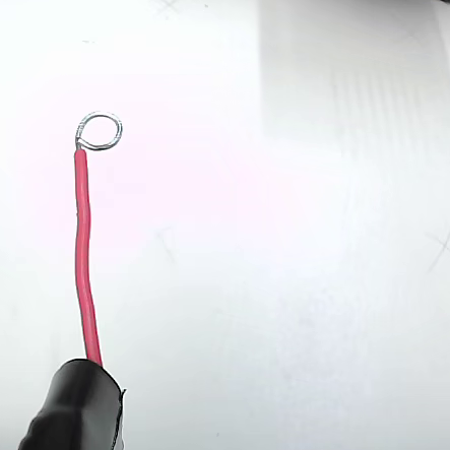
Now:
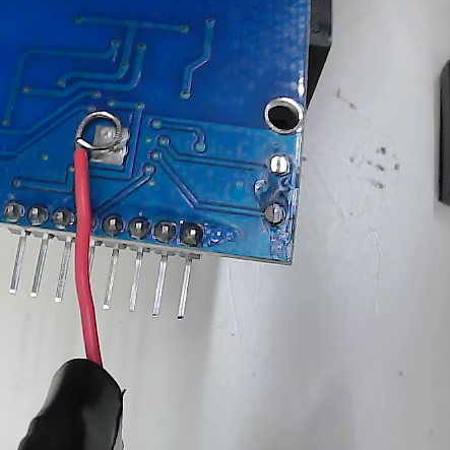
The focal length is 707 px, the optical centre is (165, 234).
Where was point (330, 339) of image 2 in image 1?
out of view
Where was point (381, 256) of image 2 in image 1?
out of view
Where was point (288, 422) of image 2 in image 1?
out of view
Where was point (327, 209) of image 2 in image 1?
out of view
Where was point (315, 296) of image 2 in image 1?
out of view
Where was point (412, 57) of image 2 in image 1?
out of view
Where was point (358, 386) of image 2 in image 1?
out of view
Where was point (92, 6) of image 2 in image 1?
out of view
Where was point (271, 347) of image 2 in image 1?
out of view
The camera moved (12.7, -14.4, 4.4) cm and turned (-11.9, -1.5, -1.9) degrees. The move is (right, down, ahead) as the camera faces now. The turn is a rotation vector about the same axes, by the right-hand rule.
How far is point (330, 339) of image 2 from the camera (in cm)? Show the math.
Same point in image 1: out of view, so can't triangulate
Estimated depth ≈ 21.5 cm
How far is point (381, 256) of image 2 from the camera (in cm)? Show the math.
Same point in image 1: out of view, so can't triangulate
Estimated depth ≈ 22.2 cm
